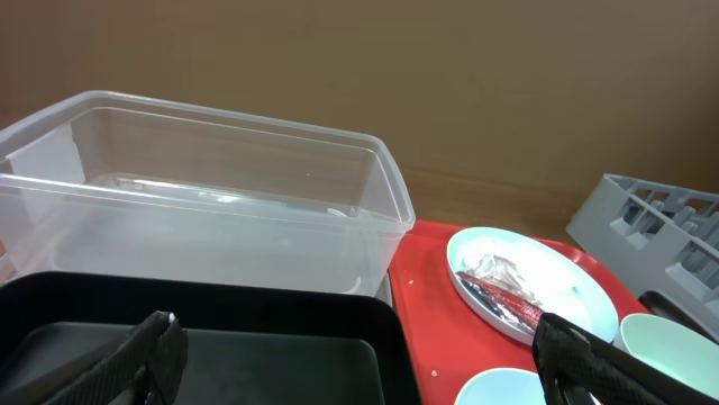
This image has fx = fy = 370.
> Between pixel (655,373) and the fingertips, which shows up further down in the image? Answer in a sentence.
In the image, pixel (655,373) appears further down.
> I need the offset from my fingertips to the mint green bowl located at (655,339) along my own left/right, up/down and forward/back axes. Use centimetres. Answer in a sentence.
The end effector reaches the mint green bowl with its fingertips after moving 28.4 cm to the right, 19.7 cm down and 18.4 cm forward.
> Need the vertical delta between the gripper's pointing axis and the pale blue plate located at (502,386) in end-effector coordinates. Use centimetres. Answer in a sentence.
The TCP, moving up or down in the tool frame to center on the pale blue plate located at (502,386), needs to go 15.5 cm down.
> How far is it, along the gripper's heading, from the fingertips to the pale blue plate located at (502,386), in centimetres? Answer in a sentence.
Counting only the direction the gripper points, the pale blue plate located at (502,386) is ahead of the jaw tips by 10.2 cm.
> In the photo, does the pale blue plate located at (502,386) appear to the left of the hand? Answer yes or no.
No.
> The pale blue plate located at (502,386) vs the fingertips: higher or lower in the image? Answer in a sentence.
In the image, the pale blue plate located at (502,386) appears lower than the fingertips.
